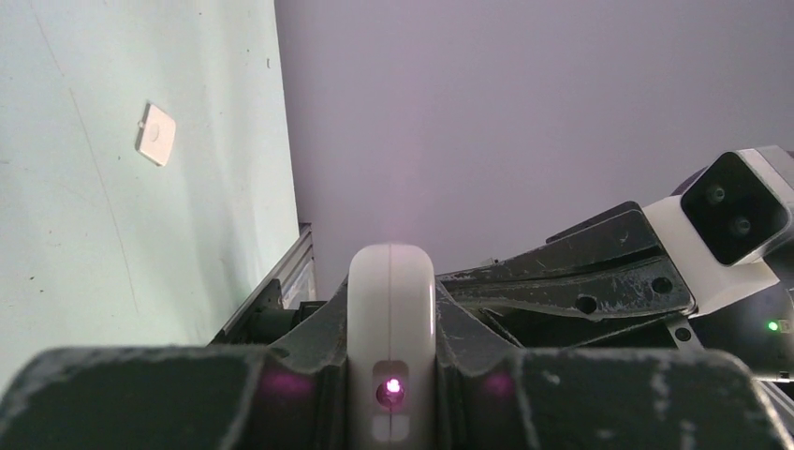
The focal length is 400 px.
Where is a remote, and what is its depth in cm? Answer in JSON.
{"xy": [391, 300], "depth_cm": 7.6}
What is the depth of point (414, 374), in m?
0.073
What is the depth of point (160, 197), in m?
0.380
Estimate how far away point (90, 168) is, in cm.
30.0
